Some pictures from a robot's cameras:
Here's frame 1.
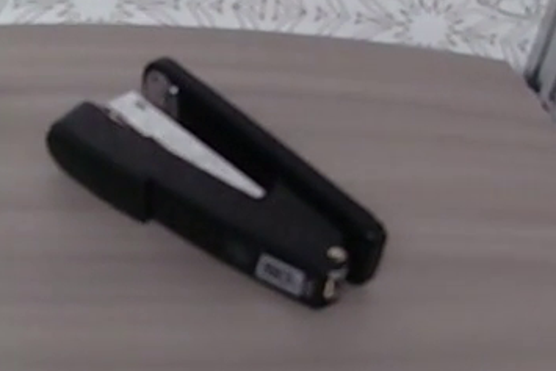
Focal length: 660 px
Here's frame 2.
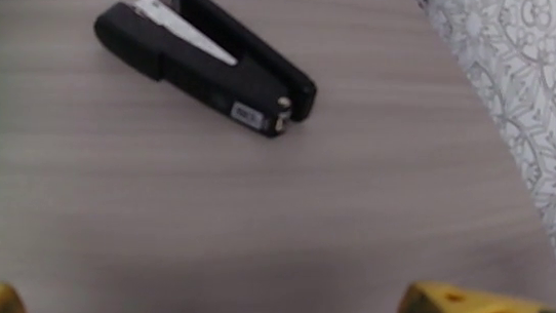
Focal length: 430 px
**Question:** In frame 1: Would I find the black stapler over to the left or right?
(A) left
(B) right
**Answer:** (A)

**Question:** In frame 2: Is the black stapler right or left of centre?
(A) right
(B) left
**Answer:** (B)

